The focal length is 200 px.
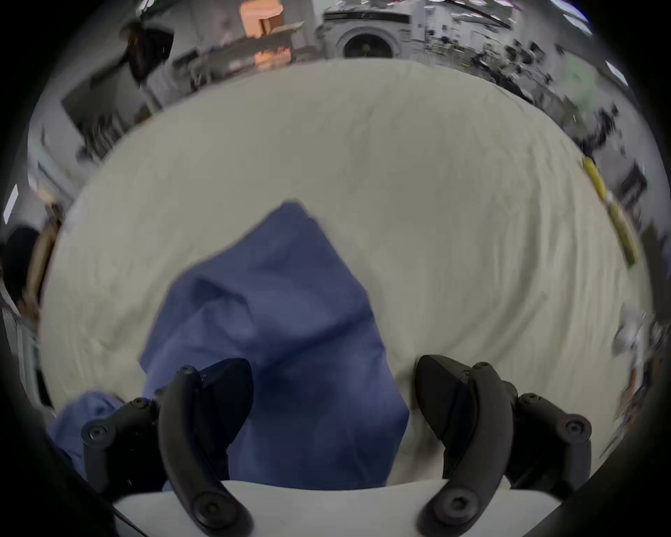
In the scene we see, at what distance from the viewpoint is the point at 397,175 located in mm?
130

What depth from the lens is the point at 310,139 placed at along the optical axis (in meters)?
0.157

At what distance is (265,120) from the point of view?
18.8cm

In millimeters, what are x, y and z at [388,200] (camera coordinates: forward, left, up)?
(122, -34, 45)

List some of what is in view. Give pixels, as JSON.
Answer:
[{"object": "blue shirt", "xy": [276, 313]}]

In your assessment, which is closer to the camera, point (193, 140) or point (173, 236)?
point (173, 236)

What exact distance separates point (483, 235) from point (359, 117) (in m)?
0.164

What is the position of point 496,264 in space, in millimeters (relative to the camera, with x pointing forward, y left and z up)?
(106, -109, 3)

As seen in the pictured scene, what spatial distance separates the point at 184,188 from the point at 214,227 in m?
0.088

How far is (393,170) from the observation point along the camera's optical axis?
0.434 ft

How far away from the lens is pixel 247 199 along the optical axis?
0.135 metres

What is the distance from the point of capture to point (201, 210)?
0.138m

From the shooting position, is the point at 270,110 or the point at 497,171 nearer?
the point at 497,171

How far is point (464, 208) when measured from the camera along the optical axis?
116 mm

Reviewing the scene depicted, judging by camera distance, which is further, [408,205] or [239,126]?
[239,126]

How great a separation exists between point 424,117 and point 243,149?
0.646ft

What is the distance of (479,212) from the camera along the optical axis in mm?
114

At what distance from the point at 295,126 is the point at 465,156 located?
0.170m
